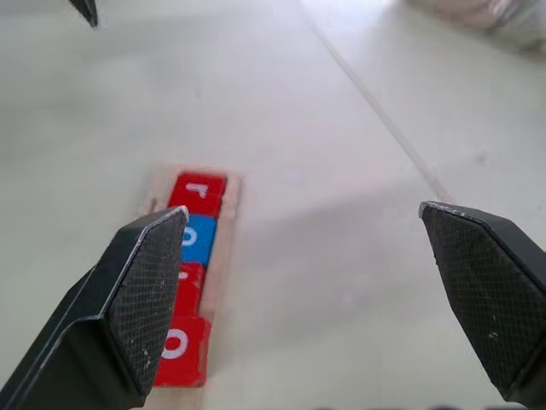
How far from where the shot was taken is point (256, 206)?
0.201 m

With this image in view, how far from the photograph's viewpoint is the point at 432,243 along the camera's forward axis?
97 mm

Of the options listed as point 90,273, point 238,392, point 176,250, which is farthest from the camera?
point 238,392

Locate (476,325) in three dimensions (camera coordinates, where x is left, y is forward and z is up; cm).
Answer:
(-4.7, 7.5, -2.7)

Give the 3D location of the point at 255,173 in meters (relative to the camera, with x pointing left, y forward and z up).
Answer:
(0.008, 0.215, 0.020)

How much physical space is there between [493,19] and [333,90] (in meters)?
0.212

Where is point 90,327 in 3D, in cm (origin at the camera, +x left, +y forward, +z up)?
(3.0, 5.6, -2.1)

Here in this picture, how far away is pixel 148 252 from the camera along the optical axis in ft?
0.241

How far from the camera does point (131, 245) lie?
70 millimetres

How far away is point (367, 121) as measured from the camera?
250 mm

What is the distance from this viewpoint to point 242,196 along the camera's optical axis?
0.205 metres

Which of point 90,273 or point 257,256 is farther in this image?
point 257,256

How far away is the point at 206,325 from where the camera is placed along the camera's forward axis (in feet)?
0.517

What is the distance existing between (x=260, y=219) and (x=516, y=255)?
142 mm

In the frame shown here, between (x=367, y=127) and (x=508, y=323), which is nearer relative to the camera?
(x=508, y=323)

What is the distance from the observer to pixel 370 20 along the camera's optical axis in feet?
1.114

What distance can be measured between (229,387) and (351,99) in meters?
0.217

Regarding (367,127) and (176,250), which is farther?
(367,127)

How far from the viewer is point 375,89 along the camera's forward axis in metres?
0.273

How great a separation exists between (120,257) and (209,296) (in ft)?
0.359

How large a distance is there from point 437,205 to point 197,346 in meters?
0.116

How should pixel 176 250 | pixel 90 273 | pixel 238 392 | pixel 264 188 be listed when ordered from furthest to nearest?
pixel 264 188 → pixel 238 392 → pixel 176 250 → pixel 90 273

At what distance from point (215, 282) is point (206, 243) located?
0.073 ft
